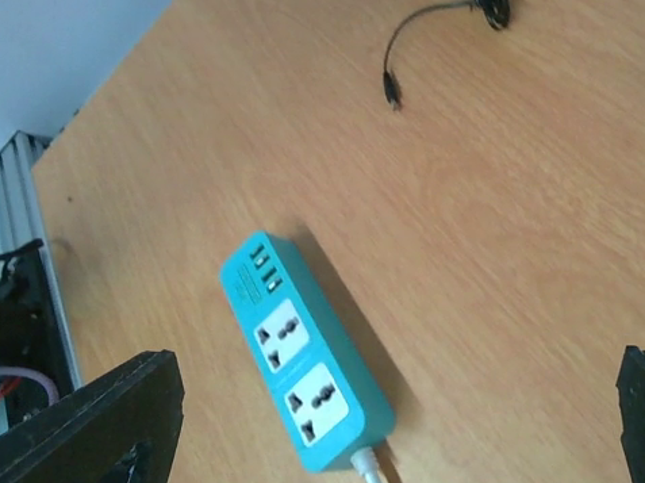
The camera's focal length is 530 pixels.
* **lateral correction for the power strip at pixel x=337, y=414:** Left.
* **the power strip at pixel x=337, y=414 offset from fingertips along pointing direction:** 136 millimetres.
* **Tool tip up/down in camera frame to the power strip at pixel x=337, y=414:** Down.
